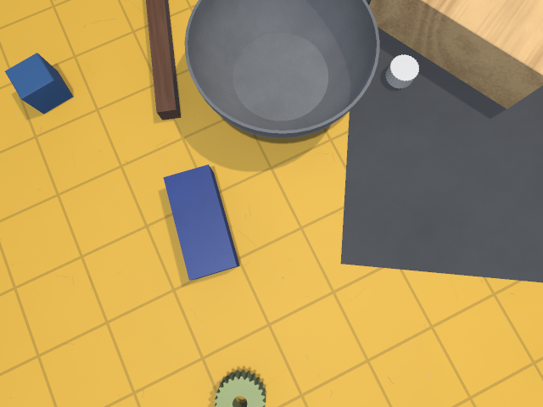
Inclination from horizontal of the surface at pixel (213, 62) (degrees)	50 deg
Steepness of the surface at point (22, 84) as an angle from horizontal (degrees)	0 deg
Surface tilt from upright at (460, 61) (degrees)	0 deg
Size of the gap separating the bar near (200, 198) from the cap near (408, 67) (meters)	0.16m
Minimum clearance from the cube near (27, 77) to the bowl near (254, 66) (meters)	0.11m
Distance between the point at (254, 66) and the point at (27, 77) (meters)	0.17m
